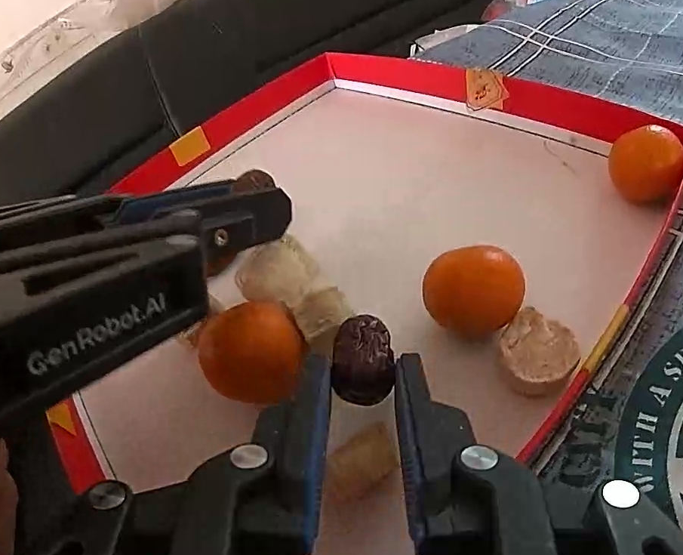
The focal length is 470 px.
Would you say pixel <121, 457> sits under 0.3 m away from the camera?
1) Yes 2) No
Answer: 1)
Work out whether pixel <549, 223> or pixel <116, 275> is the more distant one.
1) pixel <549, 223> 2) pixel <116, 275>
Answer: 1)
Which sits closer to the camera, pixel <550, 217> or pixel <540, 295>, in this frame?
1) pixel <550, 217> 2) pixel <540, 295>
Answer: 2)
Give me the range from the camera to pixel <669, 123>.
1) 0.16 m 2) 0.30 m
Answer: 1)
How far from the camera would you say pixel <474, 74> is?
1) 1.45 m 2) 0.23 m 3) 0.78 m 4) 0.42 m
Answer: 2)
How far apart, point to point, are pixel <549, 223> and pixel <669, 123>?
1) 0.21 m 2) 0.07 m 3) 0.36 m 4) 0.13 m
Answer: 2)
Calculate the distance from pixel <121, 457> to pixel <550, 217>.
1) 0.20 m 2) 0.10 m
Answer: 1)
